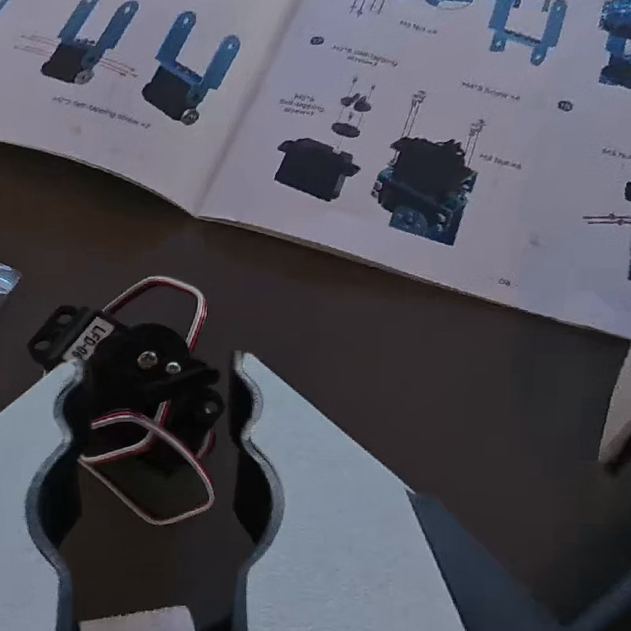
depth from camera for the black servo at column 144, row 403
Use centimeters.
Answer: The depth is 15 centimeters.
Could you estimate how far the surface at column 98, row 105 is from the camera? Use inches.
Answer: It's about 10 inches away.
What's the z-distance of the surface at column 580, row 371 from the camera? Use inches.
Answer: Roughly 9 inches.
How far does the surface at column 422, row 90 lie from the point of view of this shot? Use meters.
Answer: That's 0.29 meters.
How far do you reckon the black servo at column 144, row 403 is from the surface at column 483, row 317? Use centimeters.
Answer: Around 12 centimeters.
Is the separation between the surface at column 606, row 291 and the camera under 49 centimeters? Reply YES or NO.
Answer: YES
